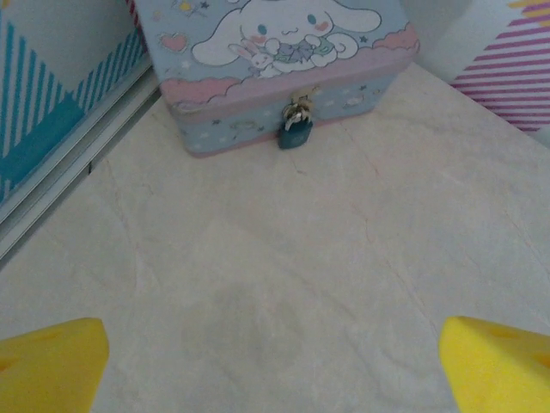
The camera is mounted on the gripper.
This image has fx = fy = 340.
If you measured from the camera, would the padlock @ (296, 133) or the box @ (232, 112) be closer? The box
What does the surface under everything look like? It is a pale, off-white surface with faint marble-like veins.
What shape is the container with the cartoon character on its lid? Rectangular, with rounded corners
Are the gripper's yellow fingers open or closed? The gripper is open, with its two yellow fingers spread wide apart.
